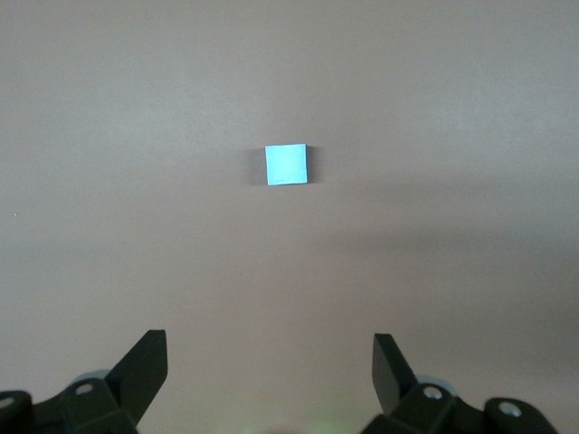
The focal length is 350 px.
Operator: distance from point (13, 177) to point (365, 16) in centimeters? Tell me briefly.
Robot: The direct distance between point (13, 177) and point (365, 16) works out to 65.1 cm.
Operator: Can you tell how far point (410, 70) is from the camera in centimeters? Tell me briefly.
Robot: Looking through the camera, point (410, 70) is about 56.2 cm away.
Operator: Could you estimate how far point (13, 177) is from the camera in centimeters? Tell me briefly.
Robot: The z-distance from the camera to point (13, 177) is 60.4 cm.
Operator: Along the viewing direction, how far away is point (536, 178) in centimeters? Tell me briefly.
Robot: In camera coordinates, point (536, 178) has a depth of 59.2 cm.
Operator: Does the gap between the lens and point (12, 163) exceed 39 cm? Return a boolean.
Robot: true
